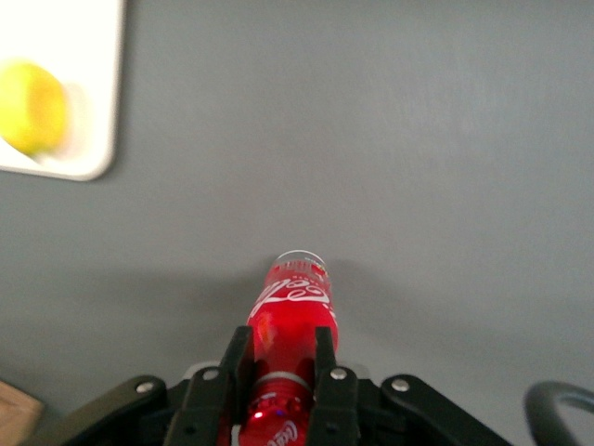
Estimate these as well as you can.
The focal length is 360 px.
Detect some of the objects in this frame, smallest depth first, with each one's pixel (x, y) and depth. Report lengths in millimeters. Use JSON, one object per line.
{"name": "yellow lemon", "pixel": [33, 103], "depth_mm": 300}
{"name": "white tray", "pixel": [79, 42], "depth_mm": 345}

